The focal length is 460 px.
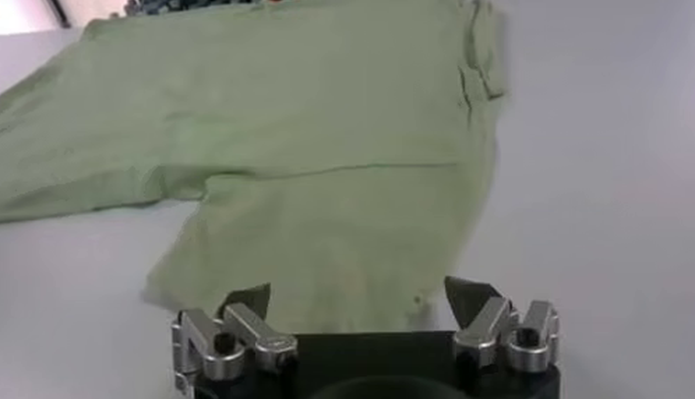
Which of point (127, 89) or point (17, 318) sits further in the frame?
point (127, 89)

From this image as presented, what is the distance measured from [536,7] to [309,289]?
1.427 ft

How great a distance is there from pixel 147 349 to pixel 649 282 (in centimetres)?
27.6

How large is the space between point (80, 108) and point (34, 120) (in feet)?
0.158

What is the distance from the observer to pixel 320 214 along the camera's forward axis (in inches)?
12.41

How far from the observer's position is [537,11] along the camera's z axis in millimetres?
508

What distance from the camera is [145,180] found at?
372 mm

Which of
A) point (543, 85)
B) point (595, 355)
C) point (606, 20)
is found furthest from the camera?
point (606, 20)

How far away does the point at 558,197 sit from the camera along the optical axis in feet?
0.979

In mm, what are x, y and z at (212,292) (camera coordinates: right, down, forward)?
(-81, 56, 279)

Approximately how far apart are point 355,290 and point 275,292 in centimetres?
4.7

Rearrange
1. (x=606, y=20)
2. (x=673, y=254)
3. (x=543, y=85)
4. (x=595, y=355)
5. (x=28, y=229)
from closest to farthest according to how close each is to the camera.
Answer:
(x=595, y=355) → (x=673, y=254) → (x=28, y=229) → (x=543, y=85) → (x=606, y=20)

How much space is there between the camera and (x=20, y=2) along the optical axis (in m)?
2.185

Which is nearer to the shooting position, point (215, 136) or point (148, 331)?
point (148, 331)

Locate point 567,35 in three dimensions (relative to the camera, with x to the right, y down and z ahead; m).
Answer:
(0.221, -0.165, 0.459)

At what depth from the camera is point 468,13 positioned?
0.527m

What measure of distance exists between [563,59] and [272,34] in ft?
1.105

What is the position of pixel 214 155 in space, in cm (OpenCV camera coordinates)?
(-11.1, -3.7, 38.6)

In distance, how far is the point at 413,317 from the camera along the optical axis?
25.1 centimetres

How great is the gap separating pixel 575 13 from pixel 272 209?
39.9 centimetres

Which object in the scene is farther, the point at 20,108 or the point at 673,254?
the point at 20,108

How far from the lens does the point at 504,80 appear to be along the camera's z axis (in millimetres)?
413

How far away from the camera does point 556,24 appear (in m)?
0.479
